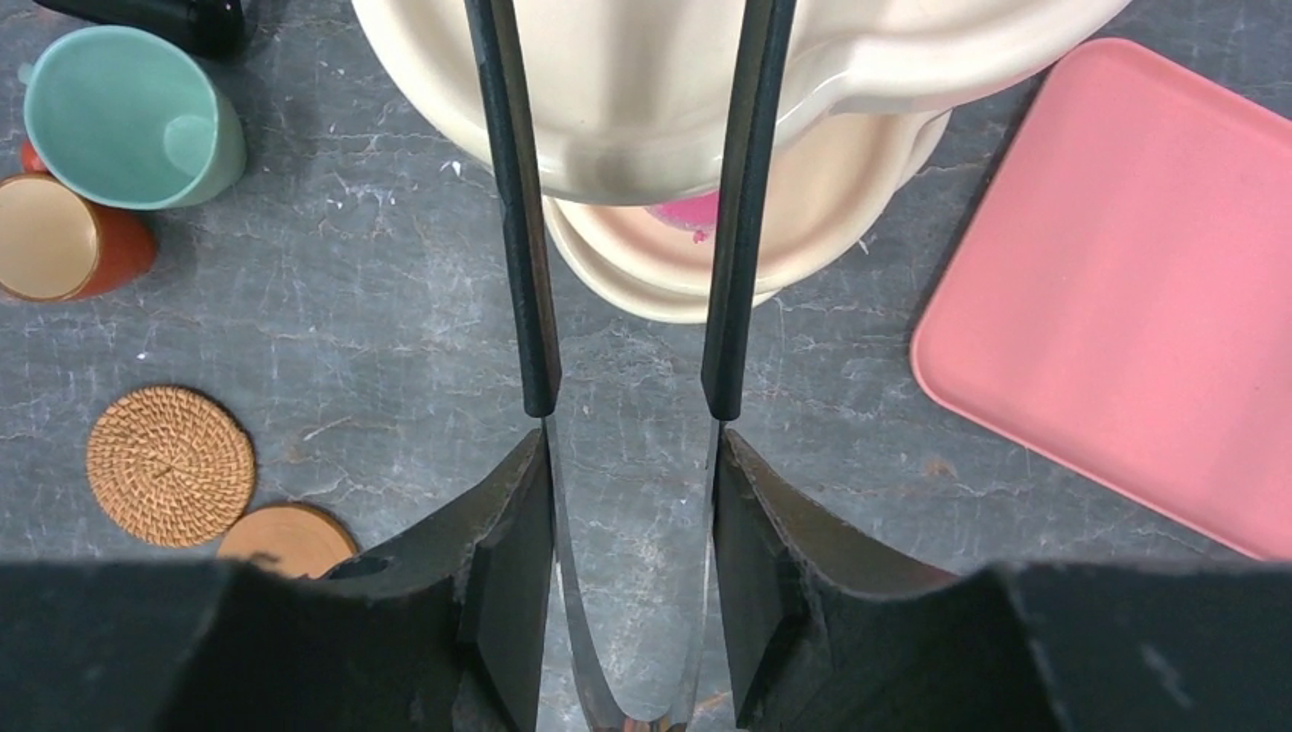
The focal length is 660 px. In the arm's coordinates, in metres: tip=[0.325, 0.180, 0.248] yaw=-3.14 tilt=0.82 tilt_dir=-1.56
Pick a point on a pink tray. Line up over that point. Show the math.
Pink tray: pixel (1100, 343)
Spot straight below the gripper: (644, 371)
Error right in the picture ≈ 0.265 m
Error up in the picture ≈ 0.017 m
Picture right, in the arm's axes = (cos(yaw), sin(yaw)) = (cos(-3.14), sin(-3.14)) = (-1.000, -0.002)
Picture up, in the arm's axes = (-sin(yaw), cos(yaw)) = (0.002, -1.000)
Move = error right × picture right + error up × picture up = 0.265 × (-1.000, -0.002) + 0.017 × (0.002, -1.000) = (-0.265, -0.018) m
Goal = tip + move = (0.325, 0.180) + (-0.265, -0.018) = (0.060, 0.162) m
Length of the move = √((-0.265)² + (-0.018)²) = 0.266 m
Already lined up (within 0.02 m)? 0.266 ≥ 0.02, so no
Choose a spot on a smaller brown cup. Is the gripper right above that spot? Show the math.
Smaller brown cup: pixel (78, 247)
Spot straight below the gripper: (644, 371)
Error right in the picture ≈ -0.287 m
Error up in the picture ≈ 0.065 m
Picture right, in the arm's axes = (cos(yaw), sin(yaw)) = (cos(-3.14), sin(-3.14)) = (-1.000, -0.002)
Picture up, in the arm's axes = (-sin(yaw), cos(yaw)) = (0.002, -1.000)
Move = error right × picture right + error up × picture up = -0.287 × (-1.000, -0.002) + 0.065 × (0.002, -1.000) = (0.287, -0.064) m
Goal = tip + move = (0.325, 0.180) + (0.287, -0.064) = (0.612, 0.116) m
Length of the move = √(0.287² + (-0.064)²) = 0.294 m
Lined up (within 0.02 m)? 0.294 ≥ 0.02, so no
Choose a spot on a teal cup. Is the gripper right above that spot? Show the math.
Teal cup: pixel (127, 113)
Spot straight below the gripper: (644, 371)
Error right in the picture ≈ -0.281 m
Error up in the picture ≈ 0.141 m
Picture right, in the arm's axes = (cos(yaw), sin(yaw)) = (cos(-3.14), sin(-3.14)) = (-1.000, -0.002)
Picture up, in the arm's axes = (-sin(yaw), cos(yaw)) = (0.002, -1.000)
Move = error right × picture right + error up × picture up = -0.281 × (-1.000, -0.002) + 0.141 × (0.002, -1.000) = (0.281, -0.140) m
Goal = tip + move = (0.325, 0.180) + (0.281, -0.140) = (0.606, 0.040) m
Length of the move = √(0.281² + (-0.140)²) = 0.314 m
Lined up (within 0.02 m)? 0.314 ≥ 0.02, so no
